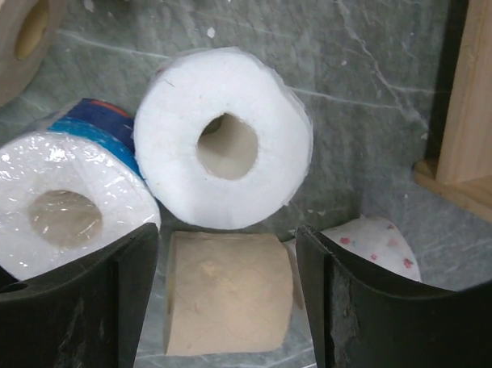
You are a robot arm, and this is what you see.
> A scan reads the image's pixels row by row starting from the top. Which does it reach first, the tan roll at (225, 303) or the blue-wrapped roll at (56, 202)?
the blue-wrapped roll
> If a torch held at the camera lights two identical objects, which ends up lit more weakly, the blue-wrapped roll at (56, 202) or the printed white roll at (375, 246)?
the printed white roll
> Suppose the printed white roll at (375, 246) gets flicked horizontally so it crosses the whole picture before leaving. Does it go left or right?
left
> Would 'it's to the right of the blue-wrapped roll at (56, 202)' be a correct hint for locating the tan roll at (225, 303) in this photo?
yes
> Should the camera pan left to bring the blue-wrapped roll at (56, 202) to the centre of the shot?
yes
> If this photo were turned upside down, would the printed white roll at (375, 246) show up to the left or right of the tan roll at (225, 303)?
left
